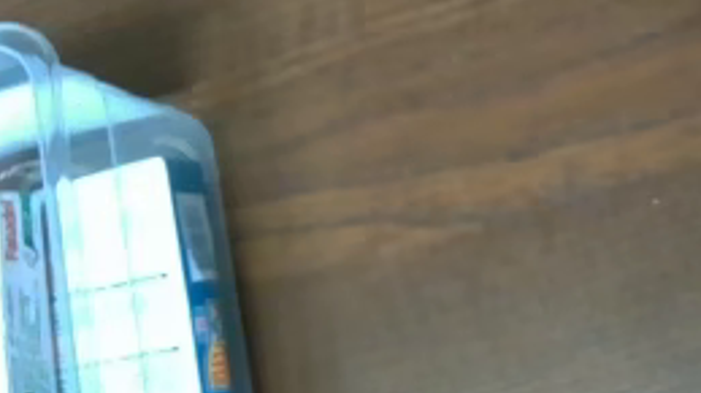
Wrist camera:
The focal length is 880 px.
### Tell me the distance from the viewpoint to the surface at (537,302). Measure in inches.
The surface at (537,302) sits about 12.1 inches away.

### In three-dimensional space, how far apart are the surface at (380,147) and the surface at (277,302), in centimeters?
Just about 7.2 centimeters.

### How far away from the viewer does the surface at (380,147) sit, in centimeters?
Depth: 33.9 centimeters.

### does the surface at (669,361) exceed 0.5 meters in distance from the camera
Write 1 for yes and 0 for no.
0

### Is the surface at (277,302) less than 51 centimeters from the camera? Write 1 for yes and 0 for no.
1

